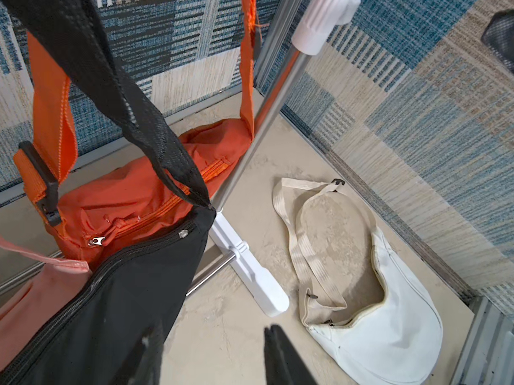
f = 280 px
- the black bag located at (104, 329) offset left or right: Left: 10.5 cm
